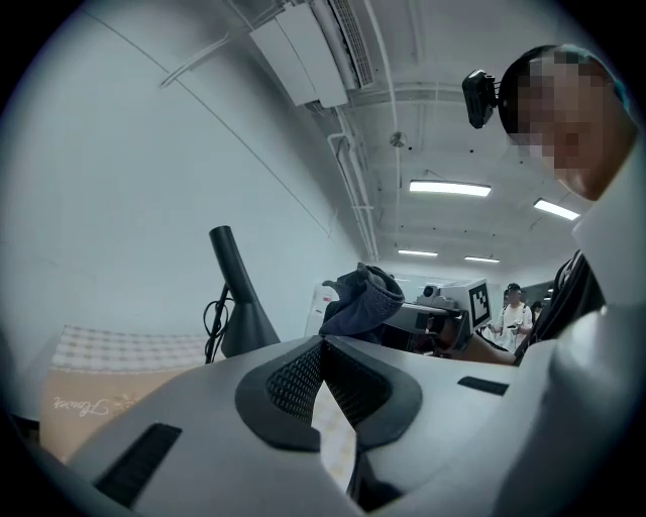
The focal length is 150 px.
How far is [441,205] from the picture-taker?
120.67 inches

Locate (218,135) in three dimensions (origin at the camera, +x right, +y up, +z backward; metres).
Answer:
(-0.720, 0.860, -0.769)

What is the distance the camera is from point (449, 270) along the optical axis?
4381mm

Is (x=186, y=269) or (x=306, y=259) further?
(x=306, y=259)

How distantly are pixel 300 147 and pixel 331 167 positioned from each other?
96.2cm

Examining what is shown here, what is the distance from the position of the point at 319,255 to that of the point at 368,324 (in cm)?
223.5

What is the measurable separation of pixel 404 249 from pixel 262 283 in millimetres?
5002

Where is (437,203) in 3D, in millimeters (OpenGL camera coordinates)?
(2788, 1338, -3052)

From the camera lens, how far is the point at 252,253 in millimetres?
1215

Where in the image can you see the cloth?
[363,299]

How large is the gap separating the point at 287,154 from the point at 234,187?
2.666 ft

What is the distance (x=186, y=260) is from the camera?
0.729m

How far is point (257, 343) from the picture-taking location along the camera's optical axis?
242 millimetres

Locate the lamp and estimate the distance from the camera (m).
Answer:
(237,303), 0.258 m

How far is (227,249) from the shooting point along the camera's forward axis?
26.2cm

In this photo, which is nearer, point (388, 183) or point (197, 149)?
point (197, 149)

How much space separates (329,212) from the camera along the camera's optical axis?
8.540ft

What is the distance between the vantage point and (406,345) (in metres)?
0.190

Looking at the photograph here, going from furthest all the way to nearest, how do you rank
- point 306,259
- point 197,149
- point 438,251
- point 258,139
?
1. point 438,251
2. point 306,259
3. point 258,139
4. point 197,149
